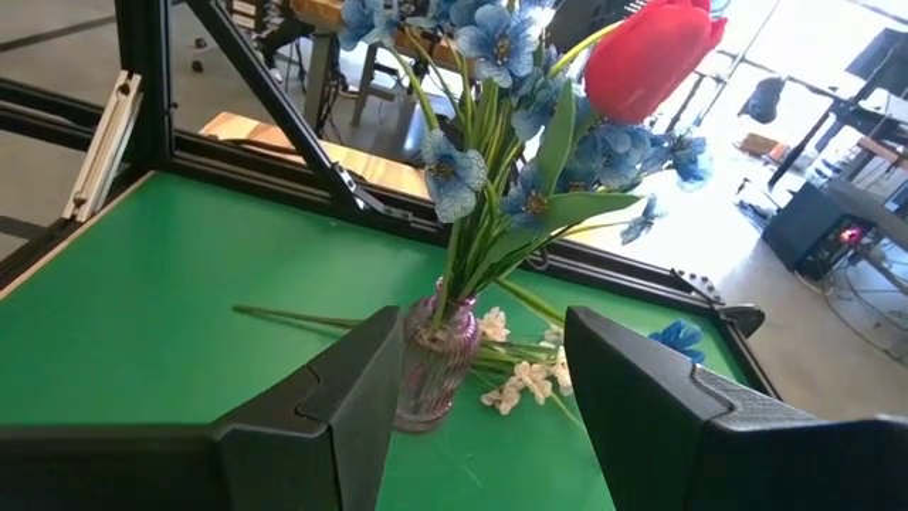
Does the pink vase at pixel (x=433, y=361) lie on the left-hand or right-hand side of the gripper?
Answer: Left
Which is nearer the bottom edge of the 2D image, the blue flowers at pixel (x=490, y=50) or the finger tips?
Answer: The finger tips
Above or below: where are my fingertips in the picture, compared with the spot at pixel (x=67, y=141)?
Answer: Below
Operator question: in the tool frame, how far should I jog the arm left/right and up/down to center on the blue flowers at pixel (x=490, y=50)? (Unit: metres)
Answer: 0.005 m right; 0.067 m up
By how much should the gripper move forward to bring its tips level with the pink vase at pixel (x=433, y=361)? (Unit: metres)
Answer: 0.169 m
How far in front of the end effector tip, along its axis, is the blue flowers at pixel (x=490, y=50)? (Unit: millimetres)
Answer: 113 mm
